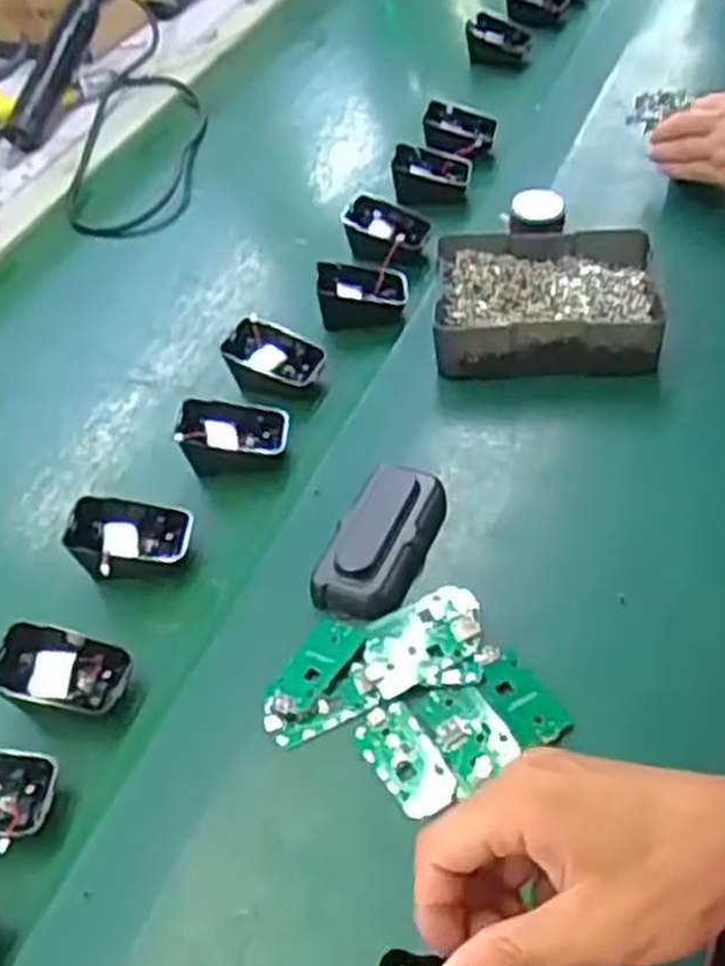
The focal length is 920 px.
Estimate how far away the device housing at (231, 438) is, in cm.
61.3
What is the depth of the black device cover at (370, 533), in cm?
55.1
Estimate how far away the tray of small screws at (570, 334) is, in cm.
67.1
